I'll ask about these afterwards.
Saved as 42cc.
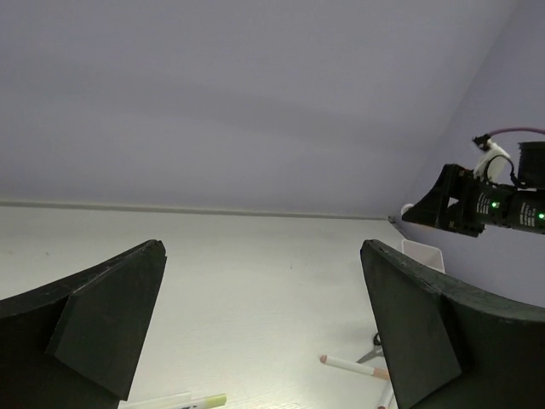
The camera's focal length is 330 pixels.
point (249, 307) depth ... 23.9 inches
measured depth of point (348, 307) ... 27.0 inches
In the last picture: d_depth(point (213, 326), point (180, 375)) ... 3.3 inches
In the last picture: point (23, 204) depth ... 26.5 inches
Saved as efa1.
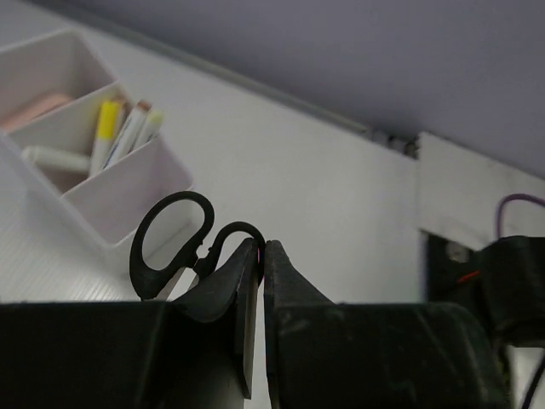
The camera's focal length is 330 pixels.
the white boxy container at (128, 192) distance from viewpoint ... 11.9 inches
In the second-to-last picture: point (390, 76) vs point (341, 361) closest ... Point (341, 361)
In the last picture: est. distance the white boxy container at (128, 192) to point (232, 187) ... 4.9 inches
